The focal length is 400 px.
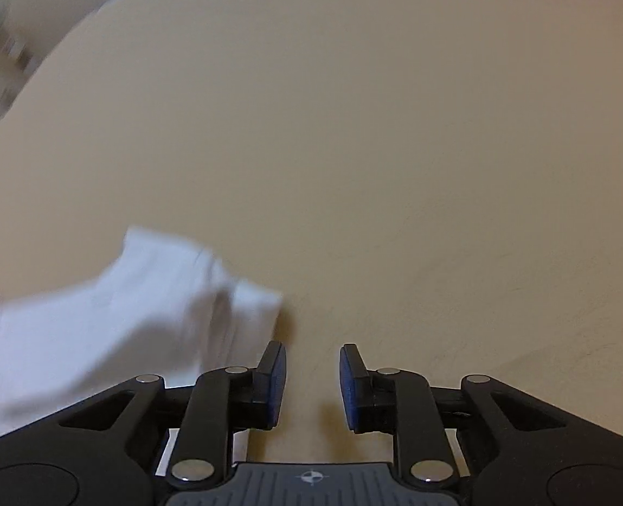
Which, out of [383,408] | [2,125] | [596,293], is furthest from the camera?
[2,125]

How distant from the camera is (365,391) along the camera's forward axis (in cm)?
9.9

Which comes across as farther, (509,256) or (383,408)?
(509,256)

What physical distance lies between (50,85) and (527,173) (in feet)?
3.466

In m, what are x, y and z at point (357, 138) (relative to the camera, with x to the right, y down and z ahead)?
(0.035, -0.089, 0.307)

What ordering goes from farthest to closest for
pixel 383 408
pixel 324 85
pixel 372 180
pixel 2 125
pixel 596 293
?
pixel 2 125 → pixel 324 85 → pixel 372 180 → pixel 596 293 → pixel 383 408

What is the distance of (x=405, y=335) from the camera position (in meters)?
0.212

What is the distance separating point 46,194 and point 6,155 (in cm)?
36.5

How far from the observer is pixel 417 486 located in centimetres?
5.5

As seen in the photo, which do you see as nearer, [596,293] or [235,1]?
[596,293]

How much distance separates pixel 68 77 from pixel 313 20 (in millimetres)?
661

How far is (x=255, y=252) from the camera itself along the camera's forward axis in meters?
0.276

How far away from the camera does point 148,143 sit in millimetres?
415

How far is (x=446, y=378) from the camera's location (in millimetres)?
192

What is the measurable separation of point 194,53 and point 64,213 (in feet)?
0.972

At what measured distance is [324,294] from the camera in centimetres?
24.2

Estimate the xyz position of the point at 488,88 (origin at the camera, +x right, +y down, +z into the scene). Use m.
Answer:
(0.146, -0.138, 0.296)

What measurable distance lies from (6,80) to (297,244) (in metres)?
2.456

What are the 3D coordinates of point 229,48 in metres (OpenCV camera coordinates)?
(-0.111, -0.275, 0.491)

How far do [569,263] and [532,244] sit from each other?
0.025 metres

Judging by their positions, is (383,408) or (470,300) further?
(470,300)

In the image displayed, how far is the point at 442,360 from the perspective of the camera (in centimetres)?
19.8

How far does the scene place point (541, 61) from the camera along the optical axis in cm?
29.7
